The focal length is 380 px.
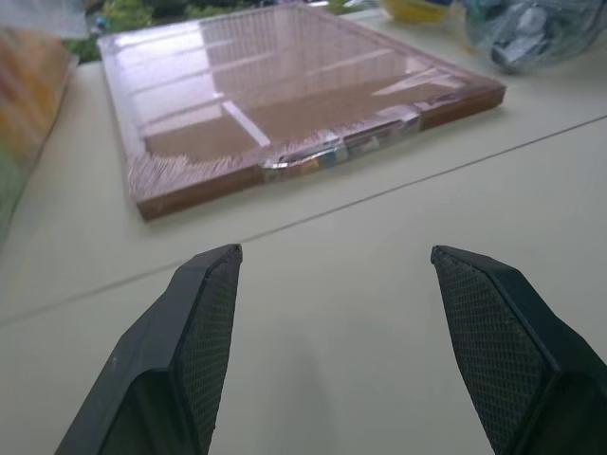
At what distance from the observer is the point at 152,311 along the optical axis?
67 millimetres

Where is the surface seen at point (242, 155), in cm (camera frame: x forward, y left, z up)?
(26.1, 4.2, 5.0)

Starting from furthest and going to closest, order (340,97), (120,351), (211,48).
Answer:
(211,48)
(340,97)
(120,351)

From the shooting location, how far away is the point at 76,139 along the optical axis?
319 mm

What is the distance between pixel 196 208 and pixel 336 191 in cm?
9.0

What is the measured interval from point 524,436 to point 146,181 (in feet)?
0.789

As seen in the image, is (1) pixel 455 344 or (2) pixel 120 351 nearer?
(2) pixel 120 351

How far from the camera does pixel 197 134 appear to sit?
29.0 cm

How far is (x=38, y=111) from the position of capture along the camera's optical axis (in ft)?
0.925

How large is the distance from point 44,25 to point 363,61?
0.291m

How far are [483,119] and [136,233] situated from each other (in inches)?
10.58

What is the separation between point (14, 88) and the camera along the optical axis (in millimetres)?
264

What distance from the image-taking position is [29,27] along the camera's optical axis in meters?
0.307

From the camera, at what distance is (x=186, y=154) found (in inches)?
10.56

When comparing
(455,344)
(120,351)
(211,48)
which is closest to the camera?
(120,351)

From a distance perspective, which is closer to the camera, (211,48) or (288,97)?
(288,97)

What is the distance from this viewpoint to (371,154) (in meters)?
0.271

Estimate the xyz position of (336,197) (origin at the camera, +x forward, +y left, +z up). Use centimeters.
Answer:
(23.9, -2.1, 1.9)

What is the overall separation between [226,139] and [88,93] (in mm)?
208

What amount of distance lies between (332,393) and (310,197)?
5.12 inches

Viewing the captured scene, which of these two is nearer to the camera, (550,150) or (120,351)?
(120,351)

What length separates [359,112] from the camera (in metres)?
0.294

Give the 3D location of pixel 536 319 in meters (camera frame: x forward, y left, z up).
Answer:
(0.065, -0.041, -0.016)
